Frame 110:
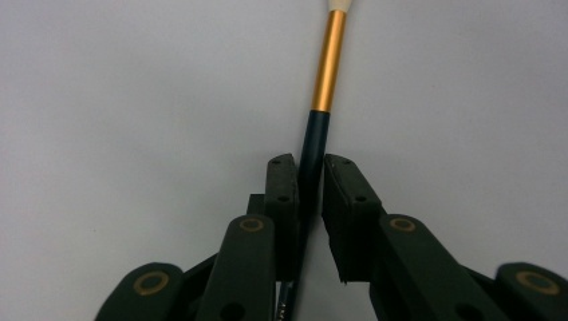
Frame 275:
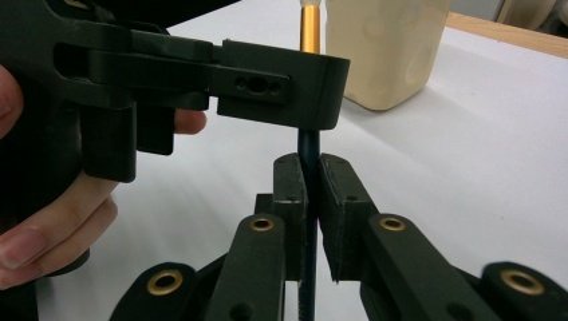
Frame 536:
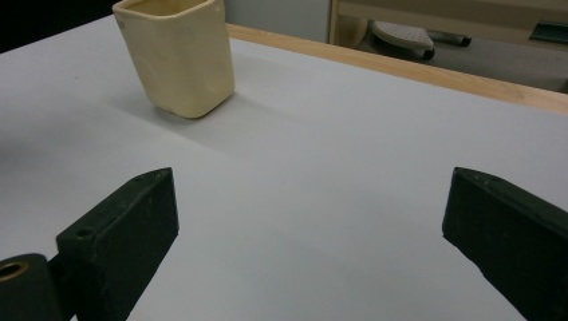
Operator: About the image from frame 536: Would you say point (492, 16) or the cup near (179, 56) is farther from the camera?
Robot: Point (492, 16), by depth.
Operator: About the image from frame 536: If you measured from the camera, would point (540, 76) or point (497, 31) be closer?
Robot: Point (497, 31), it seems.
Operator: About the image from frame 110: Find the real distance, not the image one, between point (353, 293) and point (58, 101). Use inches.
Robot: About 5.7in apart.
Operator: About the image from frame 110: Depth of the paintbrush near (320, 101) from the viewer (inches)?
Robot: Roughly 4.4in from the viewpoint.
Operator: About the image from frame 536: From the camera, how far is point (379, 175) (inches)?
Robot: About 9.9in.
